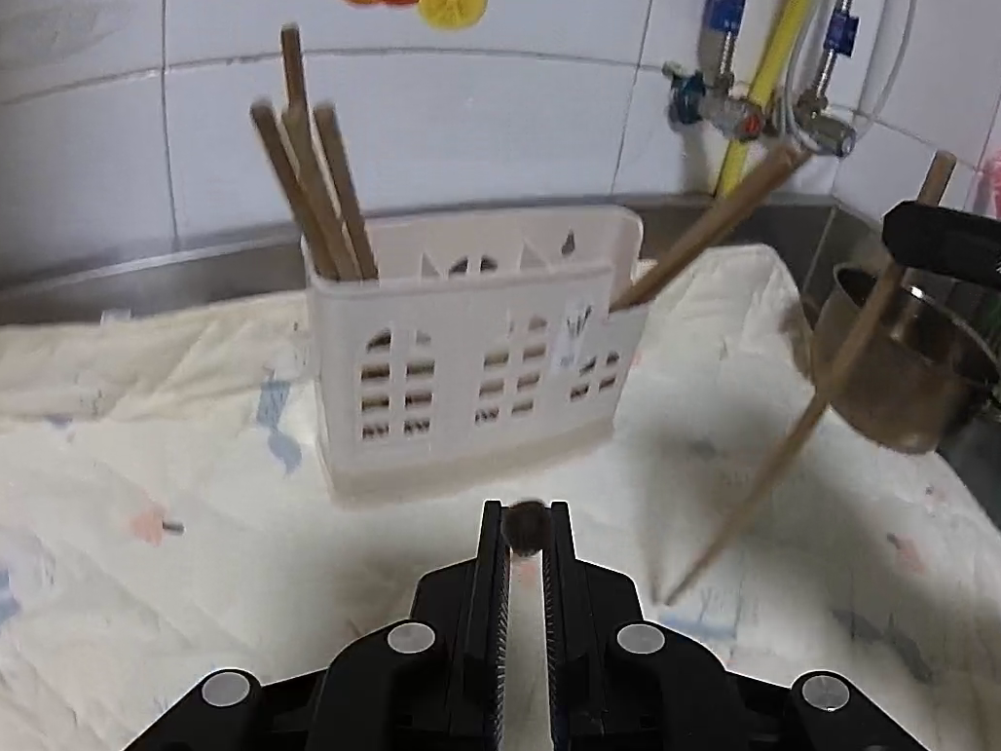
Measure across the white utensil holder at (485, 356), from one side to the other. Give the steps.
True span ≈ 15.1 cm
Opposite edges: (470, 213), (491, 473)
Apparent span = √((491 - 470)² + (473 - 213)²) = 261 px
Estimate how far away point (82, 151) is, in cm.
25.9
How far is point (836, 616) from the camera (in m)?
0.300
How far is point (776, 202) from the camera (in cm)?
54.9
